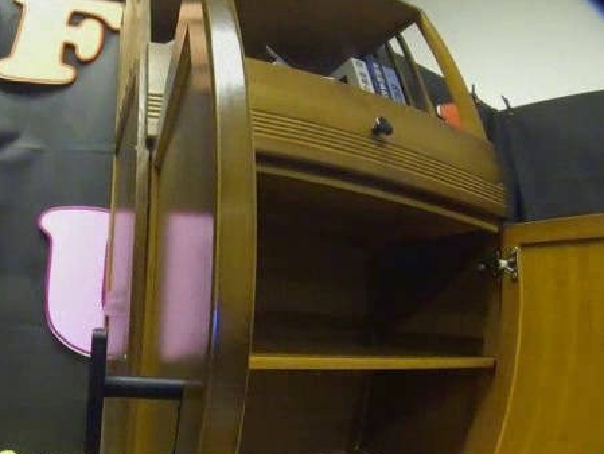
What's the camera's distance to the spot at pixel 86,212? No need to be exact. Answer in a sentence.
That's 688 mm.

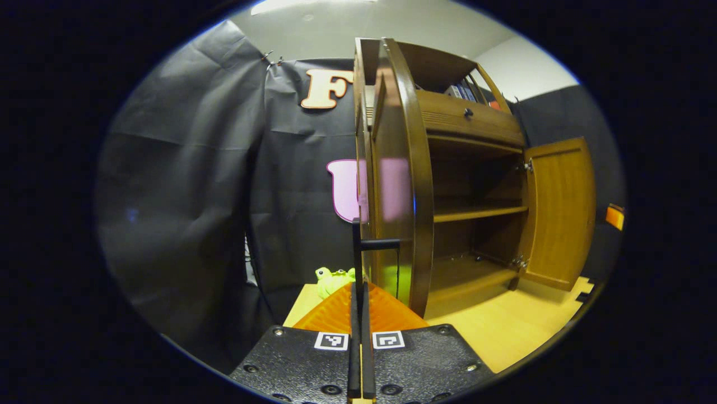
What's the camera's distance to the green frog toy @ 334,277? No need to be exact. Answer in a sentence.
That's 440 mm.

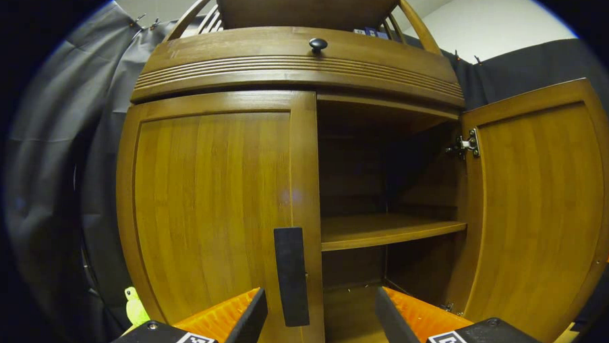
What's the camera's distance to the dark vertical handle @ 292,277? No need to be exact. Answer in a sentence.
That's 182 mm.

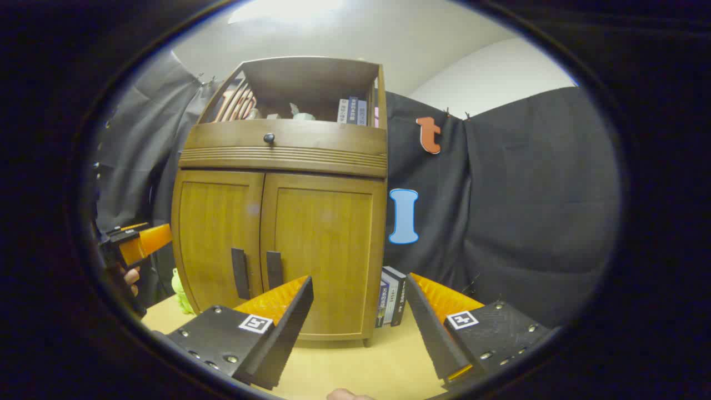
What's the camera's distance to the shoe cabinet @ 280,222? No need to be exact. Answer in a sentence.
That's 364 mm.

